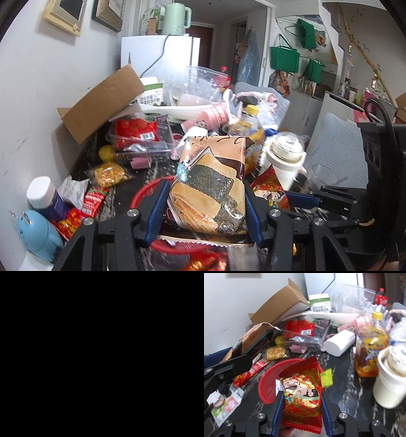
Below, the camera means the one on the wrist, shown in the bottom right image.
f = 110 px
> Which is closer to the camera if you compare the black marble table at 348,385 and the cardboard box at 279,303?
black marble table
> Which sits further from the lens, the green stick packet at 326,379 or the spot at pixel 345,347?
spot at pixel 345,347
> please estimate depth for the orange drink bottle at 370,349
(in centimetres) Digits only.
25.7
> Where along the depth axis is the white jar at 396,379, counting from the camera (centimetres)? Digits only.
15.0
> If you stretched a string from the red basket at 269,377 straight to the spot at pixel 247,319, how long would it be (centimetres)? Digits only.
36.3
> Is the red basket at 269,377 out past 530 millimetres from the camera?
Nope
